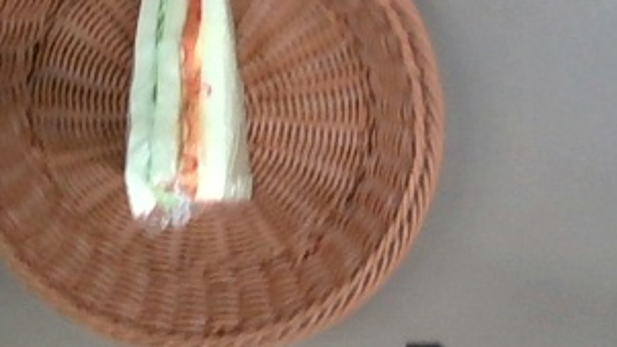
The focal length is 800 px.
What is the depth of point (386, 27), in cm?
44.4
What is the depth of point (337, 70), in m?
0.487
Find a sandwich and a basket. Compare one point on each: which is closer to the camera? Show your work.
Sandwich: pixel (189, 159), depth ≈ 39.5 cm
Basket: pixel (261, 272), depth ≈ 51.9 cm
Depths: 39.5 < 51.9
Answer: sandwich
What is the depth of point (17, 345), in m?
0.566
